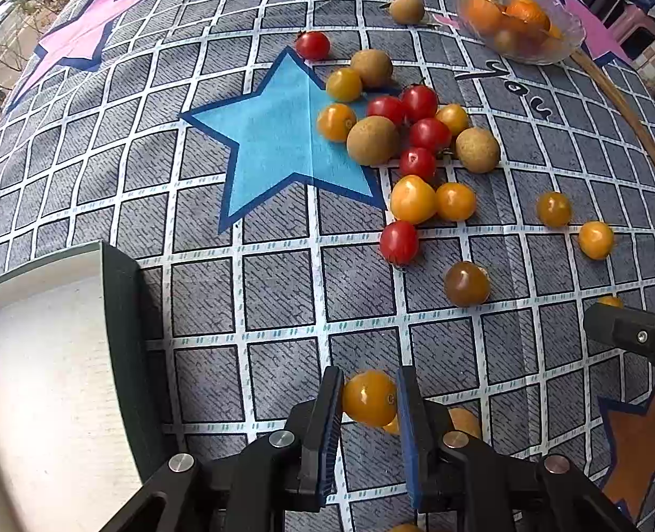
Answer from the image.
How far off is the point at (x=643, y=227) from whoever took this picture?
178 mm
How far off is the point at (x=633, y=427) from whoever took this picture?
140 mm
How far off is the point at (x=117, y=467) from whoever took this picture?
132 mm
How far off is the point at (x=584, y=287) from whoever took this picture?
165 mm
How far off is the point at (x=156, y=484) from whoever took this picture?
55 mm
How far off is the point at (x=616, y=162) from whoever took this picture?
192 mm
